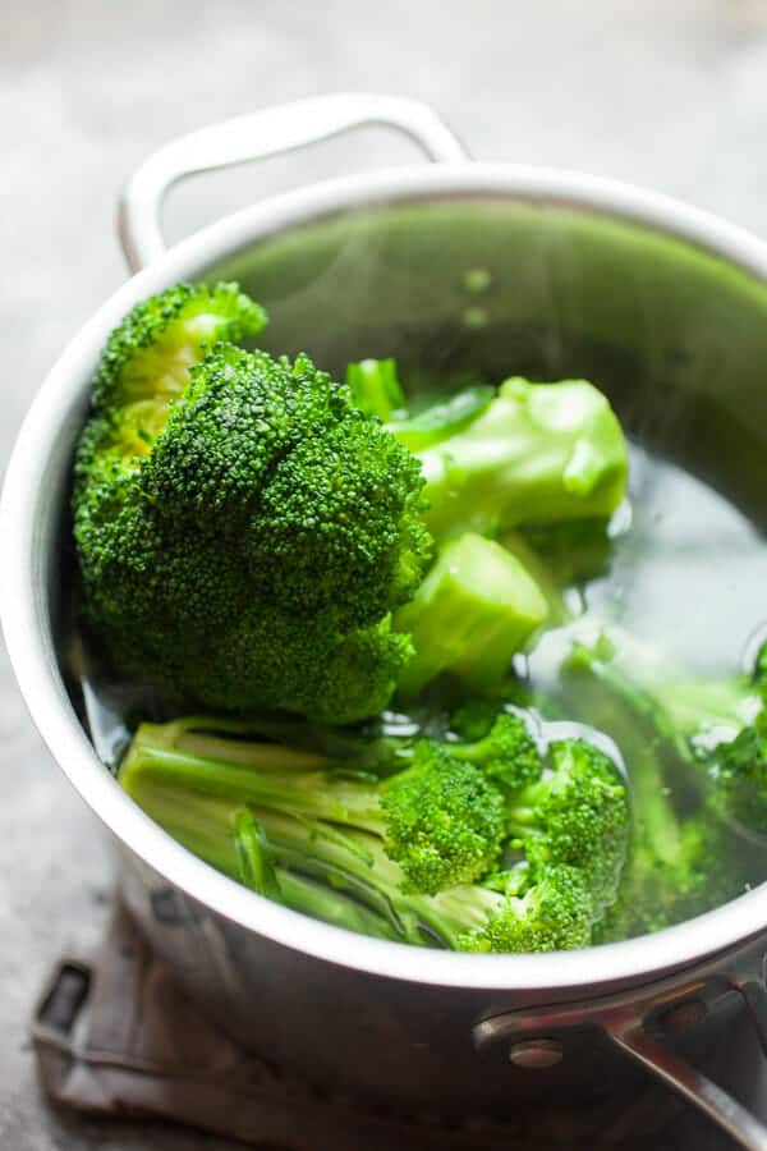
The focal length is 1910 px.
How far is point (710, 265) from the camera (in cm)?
49.7
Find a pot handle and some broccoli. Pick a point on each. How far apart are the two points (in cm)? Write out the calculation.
Pot handle: at (263, 146), depth ≈ 49.4 cm
Broccoli: at (368, 837), depth ≈ 45.3 cm
Gap across the image ≈ 17.5 cm
Depth gap = 49.4 − 45.3 = 4.1 cm
Straight-line distance = √(gap across the image² + depth gap²) = √(17.5² + 4.1²) = 18.0 cm
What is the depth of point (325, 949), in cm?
37.9
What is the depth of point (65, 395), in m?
0.454
